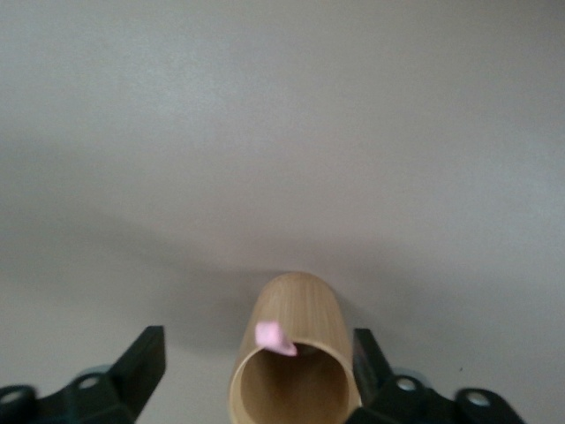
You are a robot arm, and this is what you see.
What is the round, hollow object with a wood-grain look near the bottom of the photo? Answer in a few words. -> A wooden cup
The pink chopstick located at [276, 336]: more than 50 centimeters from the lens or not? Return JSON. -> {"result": false}
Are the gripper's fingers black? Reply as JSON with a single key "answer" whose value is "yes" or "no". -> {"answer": "yes"}
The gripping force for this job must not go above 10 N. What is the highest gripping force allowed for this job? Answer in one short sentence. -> The highest gripping force allowed is 10 N.
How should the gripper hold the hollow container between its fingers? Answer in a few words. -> Gently, by its outer sides
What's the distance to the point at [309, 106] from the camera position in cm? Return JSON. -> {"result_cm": 29.8}
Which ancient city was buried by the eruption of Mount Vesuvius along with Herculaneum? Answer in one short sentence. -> Pompeii was buried along with Herculaneum.
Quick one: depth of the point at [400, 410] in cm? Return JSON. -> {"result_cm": 9.3}
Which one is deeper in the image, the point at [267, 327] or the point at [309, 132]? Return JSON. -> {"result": "point at [309, 132]"}
